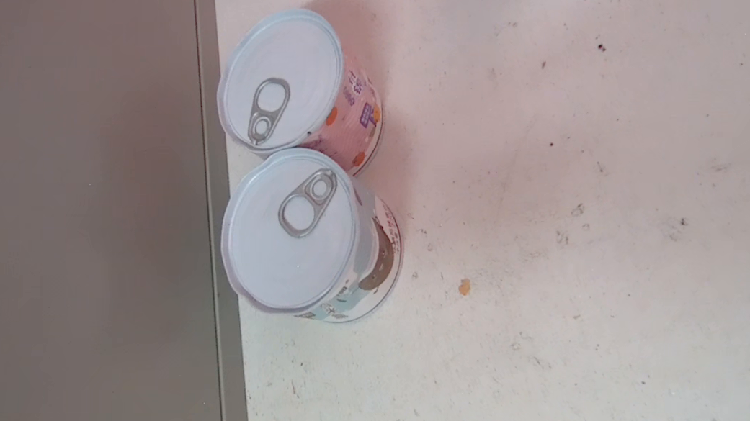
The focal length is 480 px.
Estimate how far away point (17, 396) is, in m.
0.180
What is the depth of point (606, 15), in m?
0.245
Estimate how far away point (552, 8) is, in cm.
25.8
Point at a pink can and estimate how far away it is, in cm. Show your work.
Location: (295, 98)
Edge pixels: (225, 70), (379, 102)
Span in pixels = √((379 − 225)² + (102 − 70)²) = 157 px
Real span ≈ 8.6 cm
Distance = focal length × real span ÷ span in pixels = 480 × 8.6 ÷ 157 = 26.3 cm
